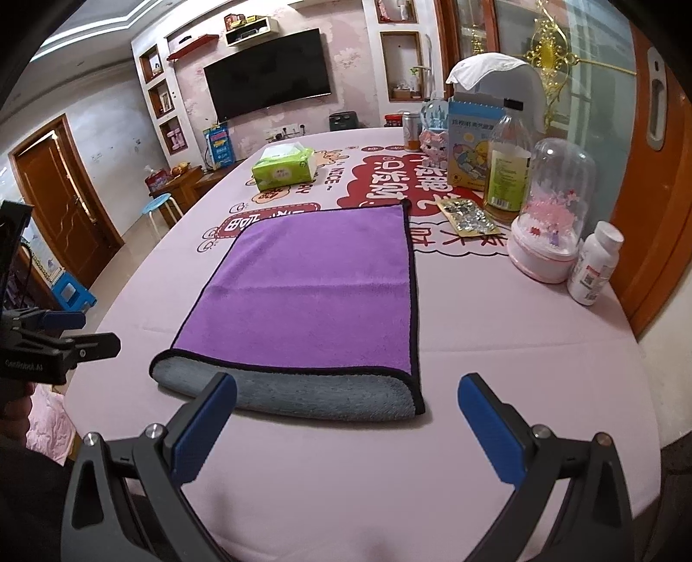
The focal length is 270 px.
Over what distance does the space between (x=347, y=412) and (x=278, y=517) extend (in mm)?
112

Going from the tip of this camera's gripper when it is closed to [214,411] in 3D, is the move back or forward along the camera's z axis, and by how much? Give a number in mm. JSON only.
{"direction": "back", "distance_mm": 43}

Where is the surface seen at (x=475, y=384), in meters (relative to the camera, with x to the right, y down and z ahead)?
(0.051, 0.035, 0.094)

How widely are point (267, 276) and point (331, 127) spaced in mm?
1935

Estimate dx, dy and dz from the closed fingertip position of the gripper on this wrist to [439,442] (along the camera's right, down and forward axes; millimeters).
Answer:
(74, 82, 54)

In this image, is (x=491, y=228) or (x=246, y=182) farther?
(x=246, y=182)

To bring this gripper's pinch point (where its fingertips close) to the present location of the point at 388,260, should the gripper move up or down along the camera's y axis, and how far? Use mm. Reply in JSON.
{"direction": "up", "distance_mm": 83}

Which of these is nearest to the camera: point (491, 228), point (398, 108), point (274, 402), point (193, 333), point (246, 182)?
point (274, 402)

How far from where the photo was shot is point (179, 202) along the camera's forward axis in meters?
2.06

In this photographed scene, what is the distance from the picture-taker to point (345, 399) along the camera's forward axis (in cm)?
20.9

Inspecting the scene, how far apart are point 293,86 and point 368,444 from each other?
2405mm

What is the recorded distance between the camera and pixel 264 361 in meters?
0.26

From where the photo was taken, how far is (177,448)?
0.193 ft

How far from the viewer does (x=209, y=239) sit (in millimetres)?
461

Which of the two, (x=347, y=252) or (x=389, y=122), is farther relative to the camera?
(x=389, y=122)

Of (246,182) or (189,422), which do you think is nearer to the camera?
(189,422)

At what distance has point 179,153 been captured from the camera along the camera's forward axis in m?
2.08

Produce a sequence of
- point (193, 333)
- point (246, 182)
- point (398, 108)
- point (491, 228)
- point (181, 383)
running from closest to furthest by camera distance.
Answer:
point (181, 383) < point (193, 333) < point (491, 228) < point (246, 182) < point (398, 108)

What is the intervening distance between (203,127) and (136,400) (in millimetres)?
2781

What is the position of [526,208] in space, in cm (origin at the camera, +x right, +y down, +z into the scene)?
(23.1, -11.6, 27.2)

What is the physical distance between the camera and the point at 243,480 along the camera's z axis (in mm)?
177

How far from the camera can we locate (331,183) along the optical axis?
0.54 m

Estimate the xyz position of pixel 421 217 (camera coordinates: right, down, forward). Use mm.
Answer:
(118, -128, 399)

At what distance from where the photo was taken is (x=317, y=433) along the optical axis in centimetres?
20.4

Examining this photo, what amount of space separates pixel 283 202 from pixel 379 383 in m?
0.43

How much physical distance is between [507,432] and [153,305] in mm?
472

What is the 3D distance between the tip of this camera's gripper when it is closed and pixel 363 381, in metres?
0.10
